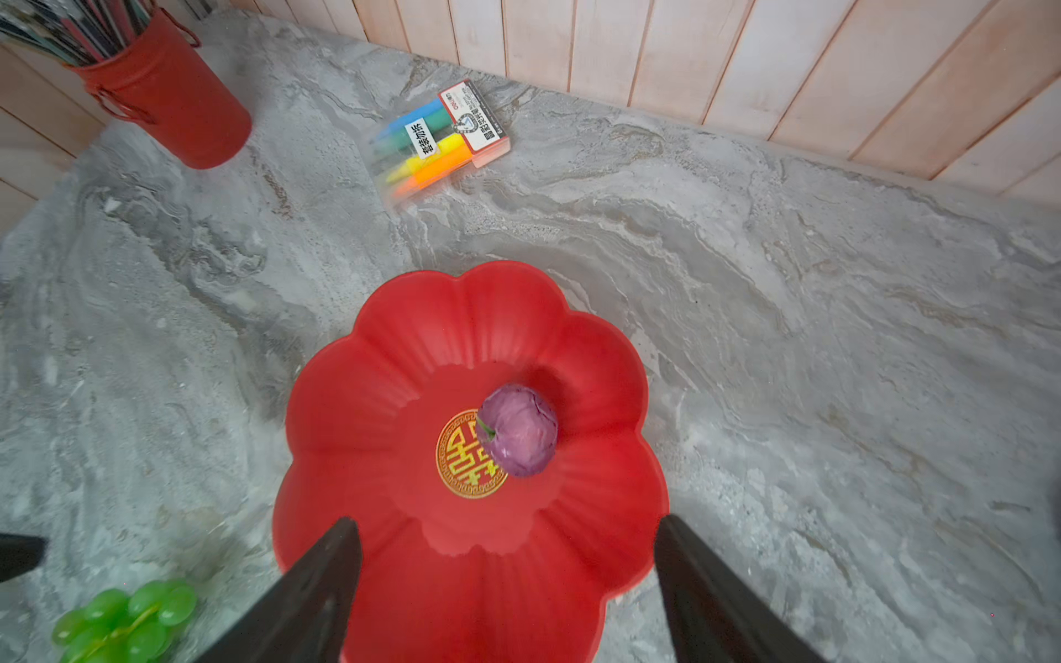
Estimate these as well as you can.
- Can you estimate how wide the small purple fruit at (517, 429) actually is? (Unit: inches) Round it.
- 2 inches
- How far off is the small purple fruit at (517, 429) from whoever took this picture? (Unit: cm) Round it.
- 24 centimeters
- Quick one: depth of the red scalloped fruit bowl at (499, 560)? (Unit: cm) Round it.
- 26 centimeters
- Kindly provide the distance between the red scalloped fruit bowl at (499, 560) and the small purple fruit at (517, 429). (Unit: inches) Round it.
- 4 inches
